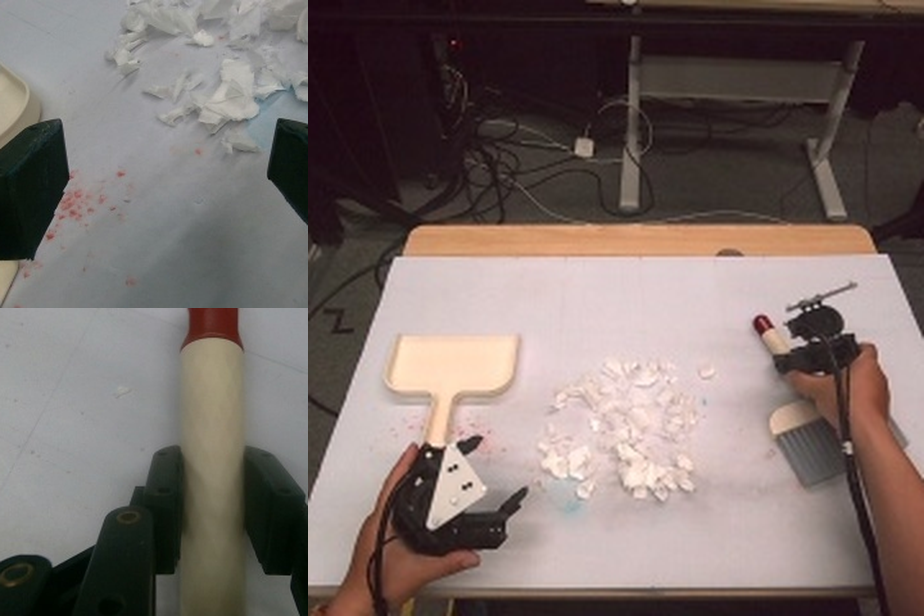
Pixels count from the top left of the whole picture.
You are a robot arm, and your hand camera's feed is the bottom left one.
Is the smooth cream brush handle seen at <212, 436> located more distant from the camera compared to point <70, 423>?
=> no
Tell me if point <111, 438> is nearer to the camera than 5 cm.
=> no
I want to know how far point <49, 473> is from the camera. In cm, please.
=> 11.7 cm
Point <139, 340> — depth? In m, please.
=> 0.126 m
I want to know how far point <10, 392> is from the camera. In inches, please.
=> 4.9 in
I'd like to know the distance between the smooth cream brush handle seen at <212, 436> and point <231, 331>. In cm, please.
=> 3.7 cm
